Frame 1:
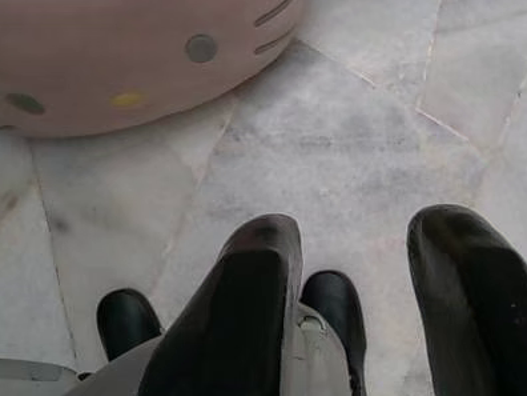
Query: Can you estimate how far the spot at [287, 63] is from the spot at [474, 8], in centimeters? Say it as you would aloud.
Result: Twenty-four centimetres.
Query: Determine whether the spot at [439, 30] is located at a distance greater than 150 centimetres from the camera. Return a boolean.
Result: False
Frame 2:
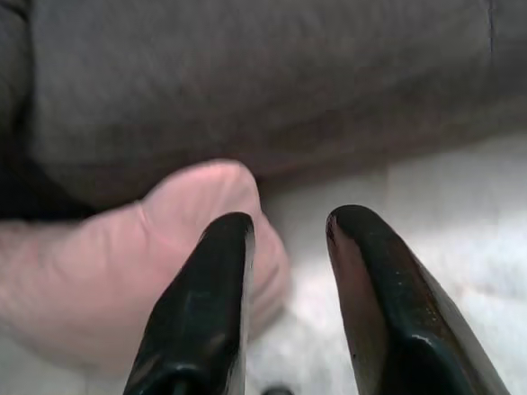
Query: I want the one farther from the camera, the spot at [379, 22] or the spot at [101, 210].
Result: The spot at [101, 210].
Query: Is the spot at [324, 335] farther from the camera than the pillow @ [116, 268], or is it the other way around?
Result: The spot at [324, 335].
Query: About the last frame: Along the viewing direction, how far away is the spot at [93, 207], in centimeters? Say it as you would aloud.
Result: Forty-four centimetres.
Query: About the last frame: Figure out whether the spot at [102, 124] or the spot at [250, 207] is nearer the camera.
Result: The spot at [102, 124].
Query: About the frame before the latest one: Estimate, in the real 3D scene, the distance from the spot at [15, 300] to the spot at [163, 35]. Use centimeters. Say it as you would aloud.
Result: Forty centimetres.
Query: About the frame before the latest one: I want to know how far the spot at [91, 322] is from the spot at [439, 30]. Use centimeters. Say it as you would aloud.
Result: Fifty-six centimetres.
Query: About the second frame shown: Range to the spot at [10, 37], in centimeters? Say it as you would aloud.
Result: Thirty-six centimetres.
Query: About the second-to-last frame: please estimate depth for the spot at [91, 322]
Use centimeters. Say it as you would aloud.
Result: Sixty-eight centimetres.
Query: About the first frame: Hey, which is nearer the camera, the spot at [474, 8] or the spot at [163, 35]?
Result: The spot at [163, 35].
